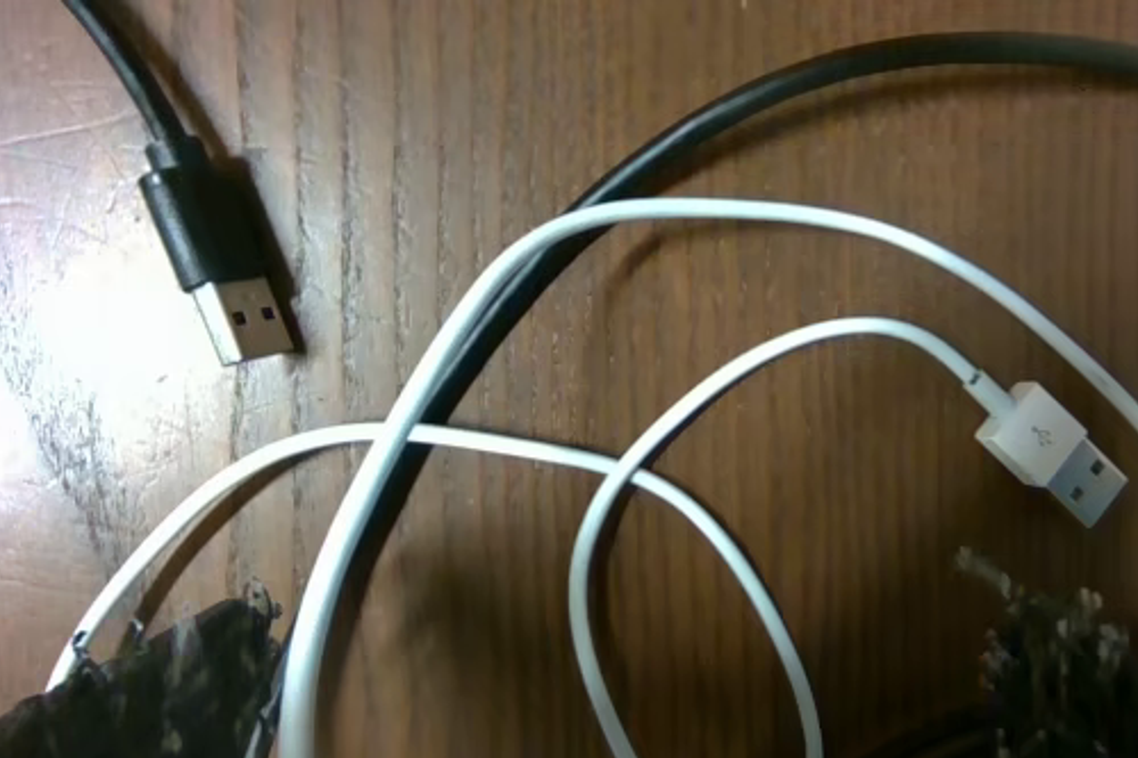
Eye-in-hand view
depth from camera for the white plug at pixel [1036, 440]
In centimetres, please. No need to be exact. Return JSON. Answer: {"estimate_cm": 13}
